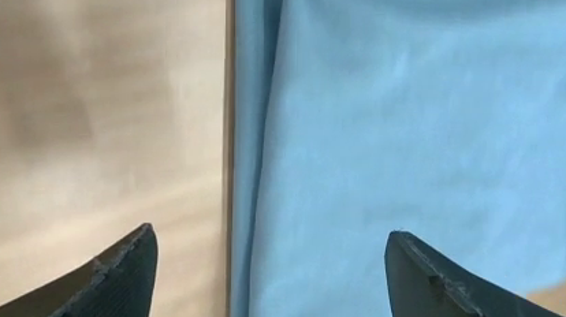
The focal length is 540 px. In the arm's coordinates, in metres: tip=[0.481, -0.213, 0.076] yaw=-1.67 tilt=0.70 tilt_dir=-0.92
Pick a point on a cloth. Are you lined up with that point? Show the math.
Cloth: at (387, 14)
Where the gripper would land if lowered vertically: (190, 165)
Offset right in the picture ~ 0.068 m
Offset up in the picture ~ 0.051 m
Picture right, in the arm's axes = (cos(yaw), sin(yaw)) = (cos(-1.67), sin(-1.67)) = (-0.099, -0.995)
Picture up, in the arm's axes = (-sin(yaw), cos(yaw)) = (0.995, -0.099)
Move = offset right * picture right + offset up * picture up = 0.068 * (-0.099, -0.995) + 0.051 * (0.995, -0.099) = (0.044, -0.073) m
Goal = tip + move = (0.481, -0.213) + (0.044, -0.073) = (0.525, -0.286) m
Distance to move = sqrt(0.044**2 + (-0.073)**2) = 0.085 m
Lined up (within 0.02 m)? 0.085 >= 0.02, so no
